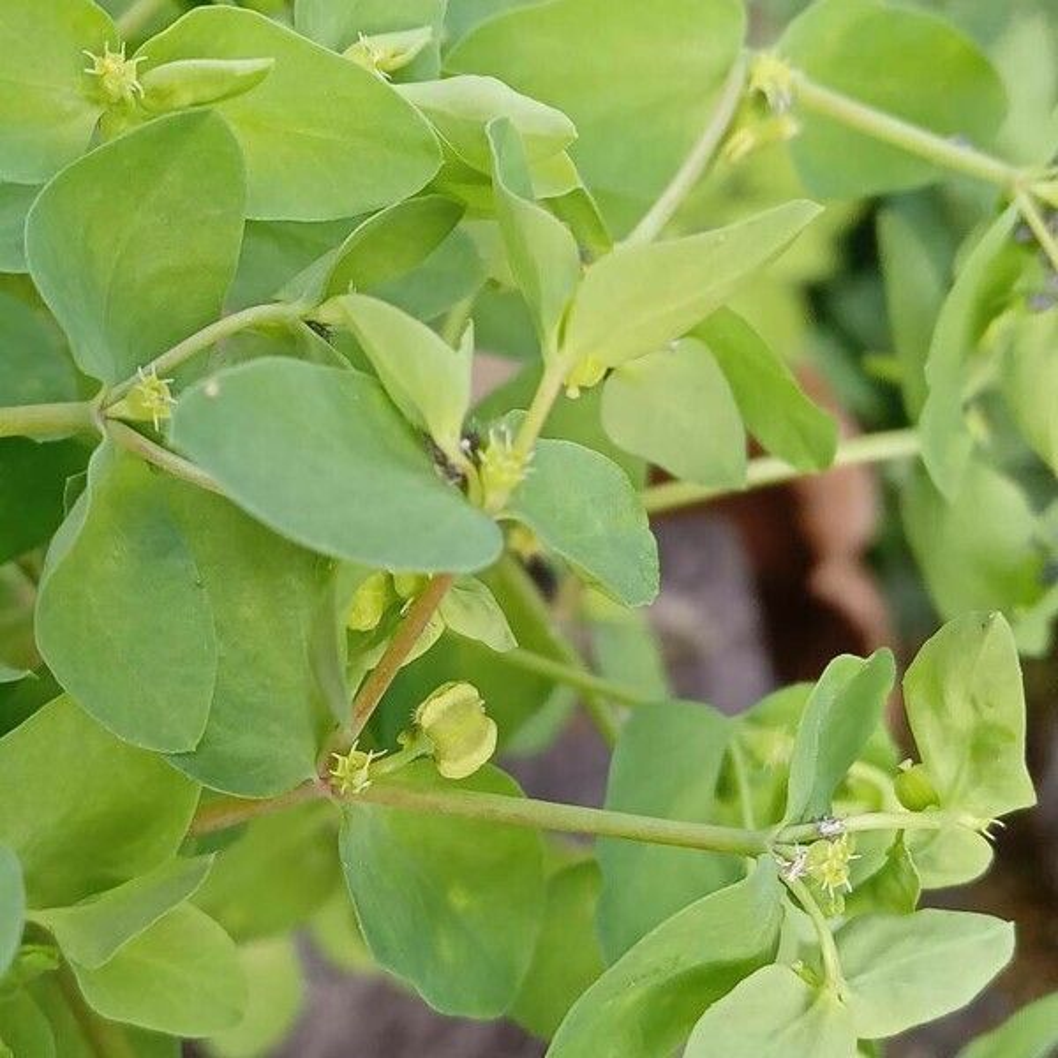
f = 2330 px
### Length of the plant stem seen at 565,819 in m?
0.011 m

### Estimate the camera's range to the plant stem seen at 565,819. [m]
0.064 m

